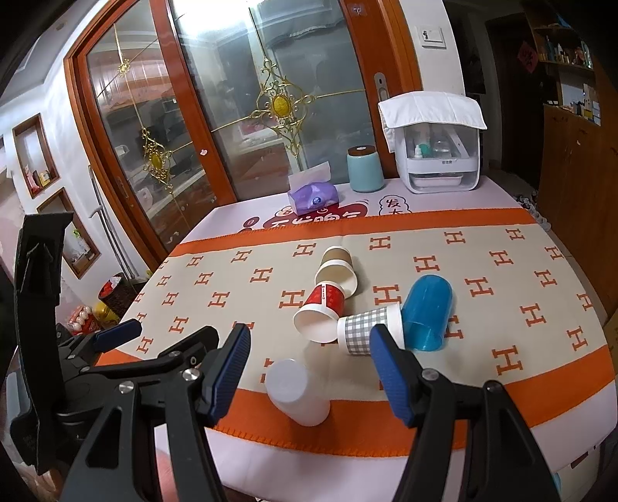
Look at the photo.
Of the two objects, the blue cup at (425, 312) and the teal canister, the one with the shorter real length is the blue cup.
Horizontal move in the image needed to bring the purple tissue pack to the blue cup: right.
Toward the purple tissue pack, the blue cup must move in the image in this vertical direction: up.
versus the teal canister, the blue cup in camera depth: closer
